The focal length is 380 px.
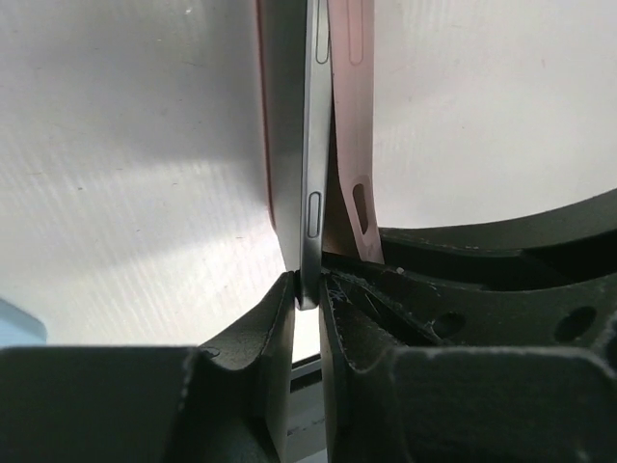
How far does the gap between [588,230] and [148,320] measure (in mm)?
209

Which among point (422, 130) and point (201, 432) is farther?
point (422, 130)

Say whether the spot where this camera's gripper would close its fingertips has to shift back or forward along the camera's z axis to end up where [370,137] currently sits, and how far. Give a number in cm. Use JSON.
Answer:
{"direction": "back", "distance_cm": 3.3}

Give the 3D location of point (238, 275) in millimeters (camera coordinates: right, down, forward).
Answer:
(-42, 22, 217)

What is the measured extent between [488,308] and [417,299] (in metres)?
0.021

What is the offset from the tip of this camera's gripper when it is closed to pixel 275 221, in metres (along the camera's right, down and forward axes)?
(-0.016, -0.025, 0.039)

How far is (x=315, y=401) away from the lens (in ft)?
1.054

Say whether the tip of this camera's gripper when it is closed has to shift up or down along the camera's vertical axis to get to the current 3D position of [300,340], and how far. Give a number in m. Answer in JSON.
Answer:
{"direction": "down", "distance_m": 0.056}

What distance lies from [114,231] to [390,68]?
0.492 ft

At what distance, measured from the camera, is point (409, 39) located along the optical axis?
0.553ft

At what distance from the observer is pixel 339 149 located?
113 millimetres

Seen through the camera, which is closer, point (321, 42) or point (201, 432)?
point (201, 432)

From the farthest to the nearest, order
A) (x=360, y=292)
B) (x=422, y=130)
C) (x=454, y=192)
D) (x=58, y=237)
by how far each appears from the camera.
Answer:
(x=454, y=192) → (x=422, y=130) → (x=58, y=237) → (x=360, y=292)

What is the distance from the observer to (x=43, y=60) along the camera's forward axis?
0.131 metres

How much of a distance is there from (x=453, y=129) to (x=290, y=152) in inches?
4.66

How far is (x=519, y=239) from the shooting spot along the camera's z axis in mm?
108

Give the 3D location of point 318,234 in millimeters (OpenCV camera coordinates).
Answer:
(2, -1, 129)

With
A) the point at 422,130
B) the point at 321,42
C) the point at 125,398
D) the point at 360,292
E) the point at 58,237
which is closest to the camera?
the point at 125,398

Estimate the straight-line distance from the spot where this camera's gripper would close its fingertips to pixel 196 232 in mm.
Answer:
73

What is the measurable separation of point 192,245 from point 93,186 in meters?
0.054

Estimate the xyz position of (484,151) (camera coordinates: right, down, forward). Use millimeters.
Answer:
(103, -51, 223)

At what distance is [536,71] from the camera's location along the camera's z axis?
0.660ft

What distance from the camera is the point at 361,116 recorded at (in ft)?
0.365

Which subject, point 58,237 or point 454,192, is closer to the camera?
point 58,237

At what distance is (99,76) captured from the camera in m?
0.139

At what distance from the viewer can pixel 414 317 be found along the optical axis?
102mm
